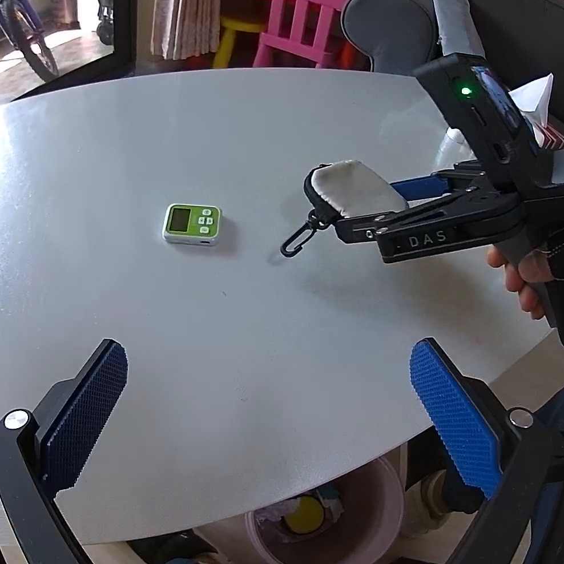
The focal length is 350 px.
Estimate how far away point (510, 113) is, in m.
0.145
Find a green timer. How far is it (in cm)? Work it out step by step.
Position in the image: (186, 223)
Edges: (164, 223), (219, 225)
Apparent span = √((219 - 164)² + (225 - 223)²) = 55 px
True span ≈ 4.6 cm
Distance = focal length · true span / apparent span = 350 · 4.6 / 55 = 29.3 cm
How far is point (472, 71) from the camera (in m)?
0.142
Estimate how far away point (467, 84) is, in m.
0.142
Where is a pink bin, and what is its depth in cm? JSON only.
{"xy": [367, 527], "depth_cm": 38.9}
